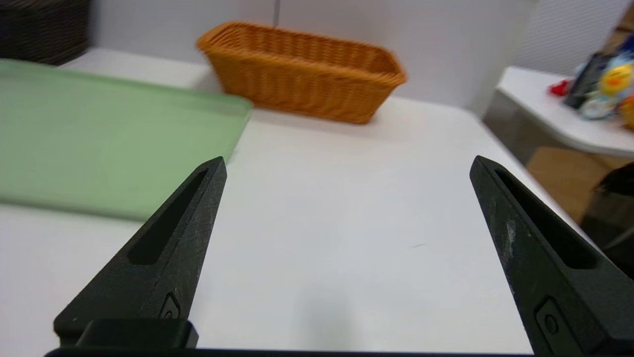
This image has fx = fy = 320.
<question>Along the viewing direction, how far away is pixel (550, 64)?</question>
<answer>129.1 cm.</answer>
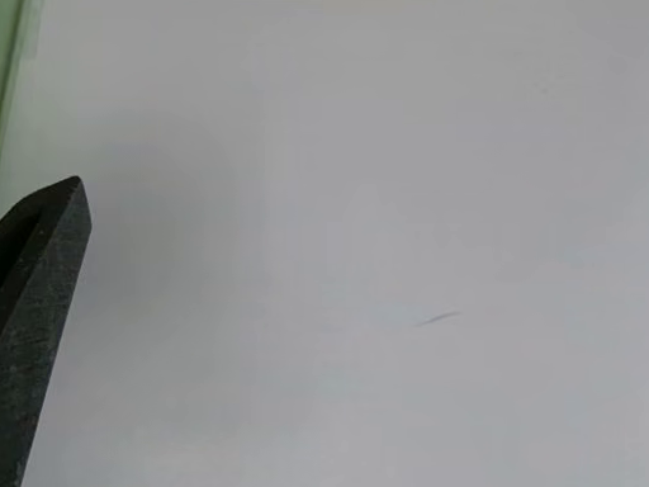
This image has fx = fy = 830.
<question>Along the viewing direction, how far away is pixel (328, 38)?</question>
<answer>39.8 cm.</answer>
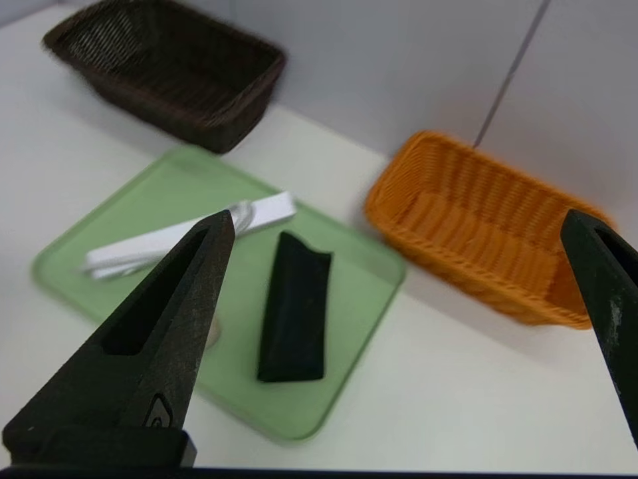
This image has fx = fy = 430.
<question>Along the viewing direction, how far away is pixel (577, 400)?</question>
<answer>47.1 cm.</answer>
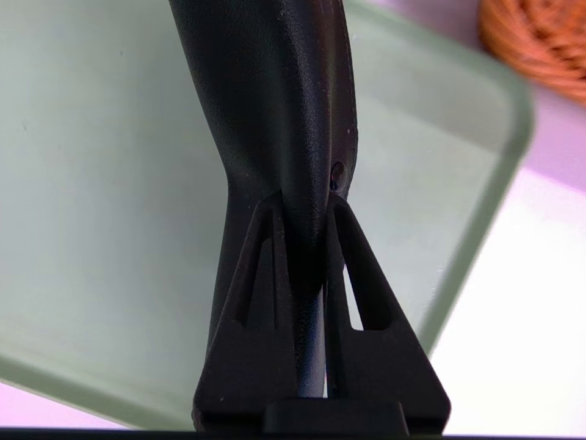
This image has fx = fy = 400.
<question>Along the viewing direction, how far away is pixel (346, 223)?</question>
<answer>10.7 cm.</answer>
